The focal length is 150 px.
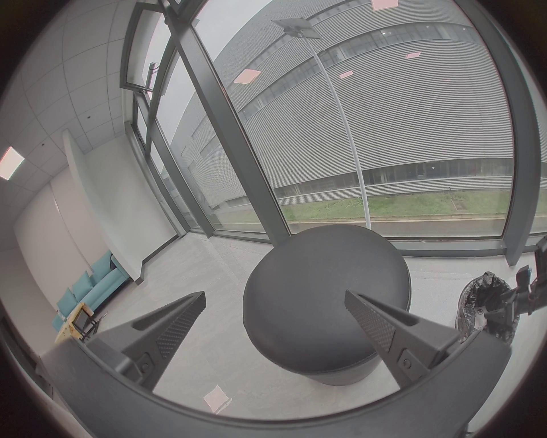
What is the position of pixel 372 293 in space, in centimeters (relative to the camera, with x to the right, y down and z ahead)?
(13.5, 10.1, 16.6)

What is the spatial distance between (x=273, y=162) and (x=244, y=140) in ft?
0.779

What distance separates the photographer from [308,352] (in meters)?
0.141

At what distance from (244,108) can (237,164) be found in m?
0.361

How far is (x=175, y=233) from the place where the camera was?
3.048 m

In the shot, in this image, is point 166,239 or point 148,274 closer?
point 148,274

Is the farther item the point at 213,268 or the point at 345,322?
the point at 213,268

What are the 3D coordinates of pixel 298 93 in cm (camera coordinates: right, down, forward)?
(11.9, -60.2, 56.9)

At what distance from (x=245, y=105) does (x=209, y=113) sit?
22.1 centimetres

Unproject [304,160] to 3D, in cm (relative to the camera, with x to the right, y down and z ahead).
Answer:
(16.8, -32.7, 77.0)

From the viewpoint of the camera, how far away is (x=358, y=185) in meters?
0.671

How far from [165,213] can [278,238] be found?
3.026 m

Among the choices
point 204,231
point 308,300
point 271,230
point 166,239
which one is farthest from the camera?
point 166,239

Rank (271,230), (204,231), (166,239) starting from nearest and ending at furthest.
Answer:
1. (271,230)
2. (204,231)
3. (166,239)

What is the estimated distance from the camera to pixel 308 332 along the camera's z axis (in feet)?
0.532

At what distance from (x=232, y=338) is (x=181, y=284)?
1.031 metres

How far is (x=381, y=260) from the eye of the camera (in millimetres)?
200

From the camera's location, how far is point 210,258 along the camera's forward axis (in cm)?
155.2

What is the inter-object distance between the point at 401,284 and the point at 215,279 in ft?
4.174

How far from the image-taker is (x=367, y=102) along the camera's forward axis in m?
0.438

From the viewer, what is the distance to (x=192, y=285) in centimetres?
121.9

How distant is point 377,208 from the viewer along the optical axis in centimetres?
66.7

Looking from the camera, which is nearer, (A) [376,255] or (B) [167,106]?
(A) [376,255]
